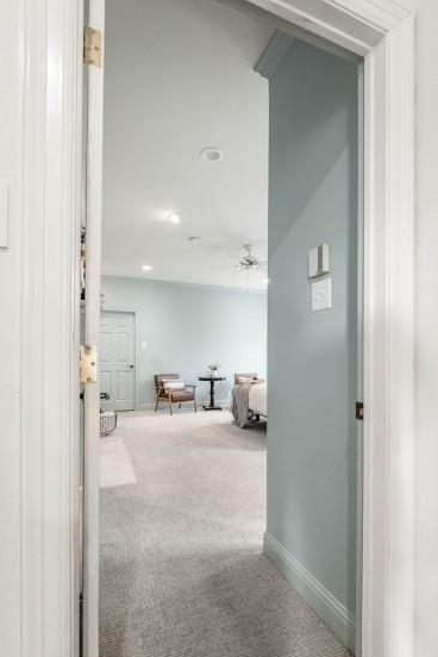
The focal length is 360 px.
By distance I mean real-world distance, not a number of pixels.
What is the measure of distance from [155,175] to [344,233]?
2.60 meters

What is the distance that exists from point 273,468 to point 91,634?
1.26 meters

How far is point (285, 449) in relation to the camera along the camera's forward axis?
5.83 feet

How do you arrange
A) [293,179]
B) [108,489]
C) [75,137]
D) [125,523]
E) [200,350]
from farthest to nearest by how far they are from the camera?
[200,350], [108,489], [125,523], [293,179], [75,137]

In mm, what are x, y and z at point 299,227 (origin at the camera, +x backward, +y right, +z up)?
(-1714, 385, 461)

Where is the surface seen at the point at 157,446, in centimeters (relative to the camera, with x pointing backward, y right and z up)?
(-441, -76, -151)

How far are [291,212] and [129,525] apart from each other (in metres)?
2.16

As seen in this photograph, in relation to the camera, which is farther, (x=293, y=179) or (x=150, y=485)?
(x=150, y=485)

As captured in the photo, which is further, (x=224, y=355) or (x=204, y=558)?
(x=224, y=355)

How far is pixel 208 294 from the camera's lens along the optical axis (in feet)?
27.9

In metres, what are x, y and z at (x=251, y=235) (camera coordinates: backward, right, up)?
(-5.01, 0.47, 1.24)

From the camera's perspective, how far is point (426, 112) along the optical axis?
108 cm

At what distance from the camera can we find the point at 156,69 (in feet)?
7.42

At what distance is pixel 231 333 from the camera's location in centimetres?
866

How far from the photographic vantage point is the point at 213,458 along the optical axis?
12.6 feet

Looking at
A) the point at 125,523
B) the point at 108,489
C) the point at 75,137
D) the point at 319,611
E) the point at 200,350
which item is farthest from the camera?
the point at 200,350

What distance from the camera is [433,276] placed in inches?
39.9

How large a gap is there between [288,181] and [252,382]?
463 centimetres

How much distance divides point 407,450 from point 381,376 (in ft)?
0.77

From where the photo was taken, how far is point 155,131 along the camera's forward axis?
113 inches

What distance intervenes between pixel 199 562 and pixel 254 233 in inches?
160

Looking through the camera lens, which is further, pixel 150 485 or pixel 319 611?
pixel 150 485

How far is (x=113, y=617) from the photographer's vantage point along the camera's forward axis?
1429 millimetres
